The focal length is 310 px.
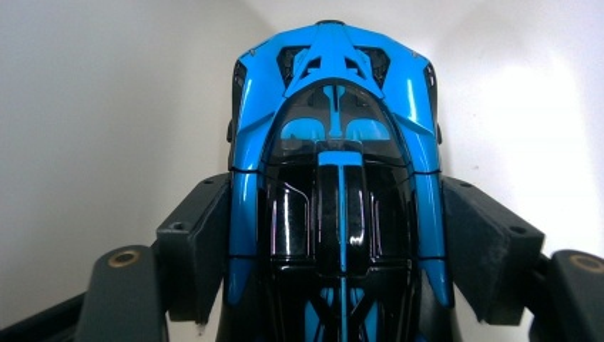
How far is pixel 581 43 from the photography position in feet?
0.546

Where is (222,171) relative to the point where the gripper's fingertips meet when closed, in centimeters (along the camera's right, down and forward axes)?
(-5.7, -0.6, 7.6)

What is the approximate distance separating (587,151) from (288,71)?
16.4 cm

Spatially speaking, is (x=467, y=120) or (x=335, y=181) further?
(x=467, y=120)

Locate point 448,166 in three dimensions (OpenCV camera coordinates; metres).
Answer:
(0.079, -0.003, 0.168)

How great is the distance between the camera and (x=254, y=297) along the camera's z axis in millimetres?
80

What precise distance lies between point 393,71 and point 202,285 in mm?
79

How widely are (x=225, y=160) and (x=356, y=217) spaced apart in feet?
0.415

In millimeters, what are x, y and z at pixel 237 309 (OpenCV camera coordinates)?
(-16, 35, 79)

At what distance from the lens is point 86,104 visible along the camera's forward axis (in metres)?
0.212

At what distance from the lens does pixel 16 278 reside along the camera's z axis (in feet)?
0.656

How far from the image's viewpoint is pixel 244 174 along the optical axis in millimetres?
86

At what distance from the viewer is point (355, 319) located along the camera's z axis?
0.249ft

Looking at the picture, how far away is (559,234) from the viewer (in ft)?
0.500

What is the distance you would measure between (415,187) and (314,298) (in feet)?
0.133

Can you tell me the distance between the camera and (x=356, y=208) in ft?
0.262

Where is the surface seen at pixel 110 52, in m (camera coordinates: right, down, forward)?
(-0.134, -0.083, 0.216)

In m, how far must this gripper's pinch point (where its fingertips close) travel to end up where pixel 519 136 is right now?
0.122

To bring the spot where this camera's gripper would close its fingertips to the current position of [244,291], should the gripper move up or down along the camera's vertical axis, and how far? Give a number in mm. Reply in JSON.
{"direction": "down", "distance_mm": 25}

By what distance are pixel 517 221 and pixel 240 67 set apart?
3.30 inches

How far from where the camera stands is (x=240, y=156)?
0.287 feet

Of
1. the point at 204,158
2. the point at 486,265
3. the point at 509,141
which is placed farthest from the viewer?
the point at 204,158

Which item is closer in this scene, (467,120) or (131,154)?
(467,120)

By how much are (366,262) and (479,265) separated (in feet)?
0.087

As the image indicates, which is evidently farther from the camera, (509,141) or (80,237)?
(80,237)

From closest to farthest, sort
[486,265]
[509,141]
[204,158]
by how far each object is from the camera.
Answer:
[486,265] < [509,141] < [204,158]

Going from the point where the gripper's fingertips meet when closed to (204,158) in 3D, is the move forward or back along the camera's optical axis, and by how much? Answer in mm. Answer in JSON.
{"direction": "forward", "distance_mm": 79}
